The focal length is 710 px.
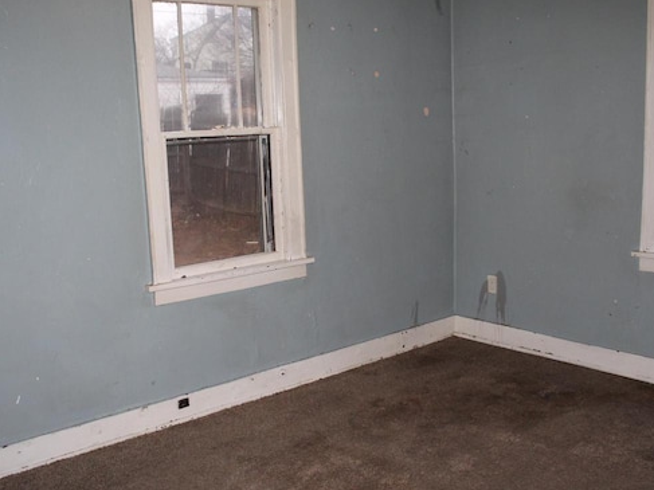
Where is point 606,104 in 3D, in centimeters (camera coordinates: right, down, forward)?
(150, -75, 388)

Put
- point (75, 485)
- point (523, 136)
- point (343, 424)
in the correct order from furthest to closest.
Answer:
point (523, 136), point (343, 424), point (75, 485)

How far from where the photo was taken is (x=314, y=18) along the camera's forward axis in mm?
3809

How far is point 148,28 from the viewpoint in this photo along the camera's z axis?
317 cm

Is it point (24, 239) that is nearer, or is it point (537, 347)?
point (24, 239)

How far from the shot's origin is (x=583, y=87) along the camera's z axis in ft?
13.0

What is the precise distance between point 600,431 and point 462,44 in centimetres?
245

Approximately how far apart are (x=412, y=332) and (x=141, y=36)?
2413 millimetres

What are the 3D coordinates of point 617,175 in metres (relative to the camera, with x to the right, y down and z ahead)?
(1.56, -0.37, 3.88)

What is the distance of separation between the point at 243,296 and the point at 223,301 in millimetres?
124

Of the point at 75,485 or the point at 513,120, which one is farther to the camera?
the point at 513,120

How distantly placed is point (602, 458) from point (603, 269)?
130 cm

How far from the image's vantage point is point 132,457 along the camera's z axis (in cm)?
314

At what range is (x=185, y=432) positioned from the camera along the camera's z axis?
337 cm

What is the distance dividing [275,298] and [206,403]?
661 mm

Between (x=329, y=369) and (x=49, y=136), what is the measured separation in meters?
2.00

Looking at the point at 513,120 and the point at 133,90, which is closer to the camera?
the point at 133,90

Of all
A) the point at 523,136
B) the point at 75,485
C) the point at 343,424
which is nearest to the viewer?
the point at 75,485

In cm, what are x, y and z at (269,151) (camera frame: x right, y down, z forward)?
(-30, -49, 376)

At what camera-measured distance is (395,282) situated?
4.38 m

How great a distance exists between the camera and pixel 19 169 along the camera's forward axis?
9.59 feet

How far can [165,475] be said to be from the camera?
2.97m

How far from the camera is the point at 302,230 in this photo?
3.87 metres
